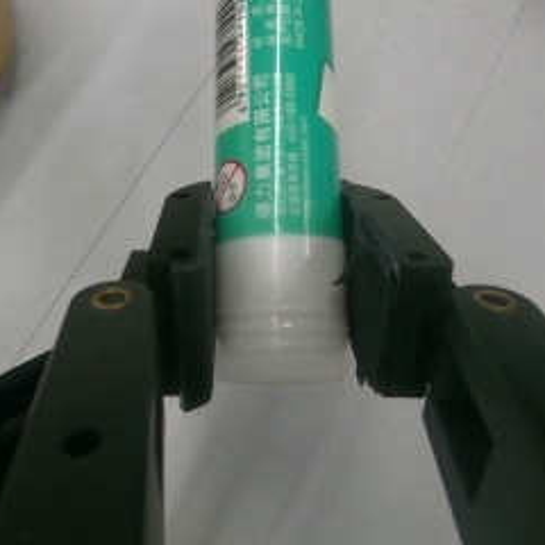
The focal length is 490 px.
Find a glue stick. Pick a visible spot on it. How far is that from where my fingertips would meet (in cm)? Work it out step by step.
Where the fingertips would meet: pixel (264, 251), depth ~ 10.8 cm
Glue stick: pixel (280, 316), depth ~ 8.8 cm
Forward = object depth - fingertip depth = 8.8 - 10.8 = -2.0 cm
Right of the fingertips ~ 0.2 cm
Down from the fingertips ~ 1.2 cm
Total distance = sqrt(forward**2 + right**2 + down**2) = sqrt((-2.0)**2 + 0.2**2 + 1.2**2) = 2.3 cm
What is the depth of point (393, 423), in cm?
15.4
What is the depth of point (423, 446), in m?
0.153
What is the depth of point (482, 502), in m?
0.064
